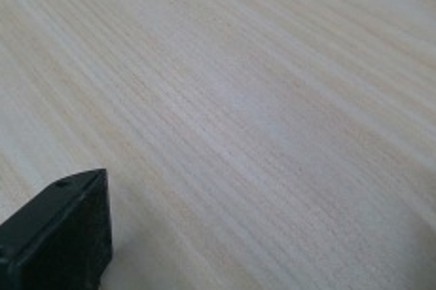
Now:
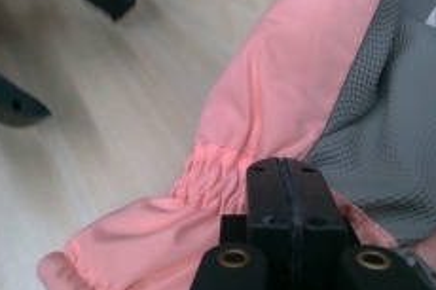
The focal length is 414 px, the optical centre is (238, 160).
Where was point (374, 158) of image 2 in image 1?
out of view
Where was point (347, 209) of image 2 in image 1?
out of view
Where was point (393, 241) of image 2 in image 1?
out of view
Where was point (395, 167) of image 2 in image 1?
out of view
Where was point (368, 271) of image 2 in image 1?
on the gripper
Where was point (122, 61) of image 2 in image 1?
out of view
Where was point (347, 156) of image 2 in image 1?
out of view
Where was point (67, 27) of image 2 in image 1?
out of view
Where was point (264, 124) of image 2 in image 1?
out of view
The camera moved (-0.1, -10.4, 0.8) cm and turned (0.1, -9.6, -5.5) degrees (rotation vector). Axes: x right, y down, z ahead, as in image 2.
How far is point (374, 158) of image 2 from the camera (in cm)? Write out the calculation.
Match in image 1: out of view, so can't triangulate
Estimated depth ≈ 12.8 cm
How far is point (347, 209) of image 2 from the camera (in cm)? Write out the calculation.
Match in image 1: out of view, so can't triangulate
Estimated depth ≈ 11.4 cm
